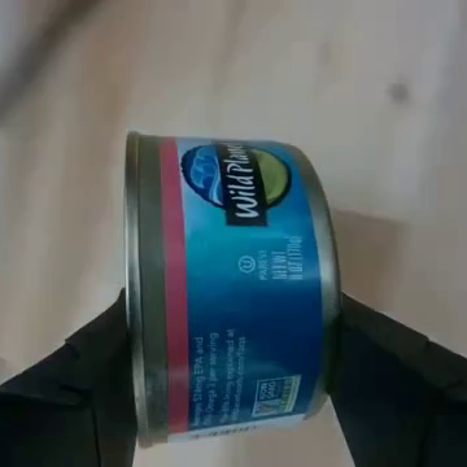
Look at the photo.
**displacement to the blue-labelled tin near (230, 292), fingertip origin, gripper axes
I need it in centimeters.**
0.3cm left, then 1.7cm up, then 2.3cm back

